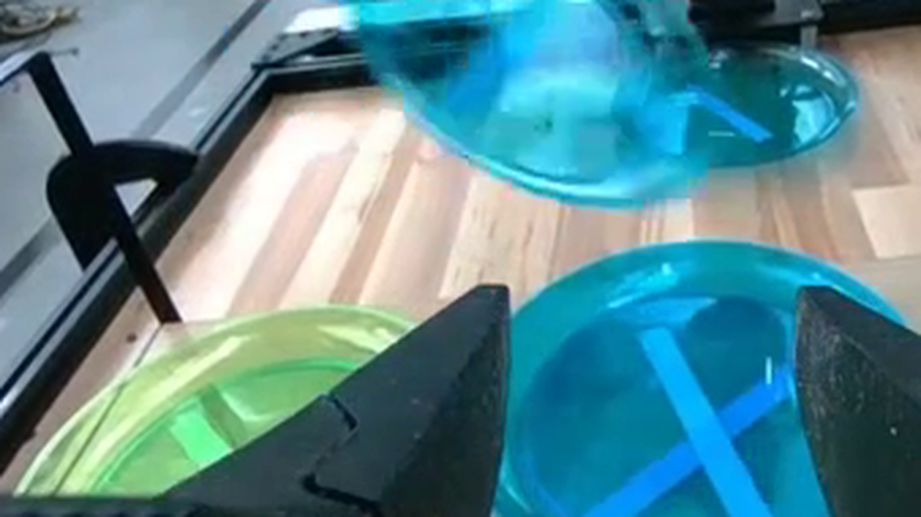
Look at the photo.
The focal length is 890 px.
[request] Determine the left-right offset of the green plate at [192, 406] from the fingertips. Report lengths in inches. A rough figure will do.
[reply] Left: 7 inches.
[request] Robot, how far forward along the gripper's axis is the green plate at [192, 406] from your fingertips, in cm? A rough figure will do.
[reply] 20 centimetres.
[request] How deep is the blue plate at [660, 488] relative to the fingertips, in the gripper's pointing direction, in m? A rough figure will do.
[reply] 0.14 metres.
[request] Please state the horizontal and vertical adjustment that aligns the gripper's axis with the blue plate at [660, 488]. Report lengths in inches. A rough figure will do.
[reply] Right: 1 inch and down: 5 inches.
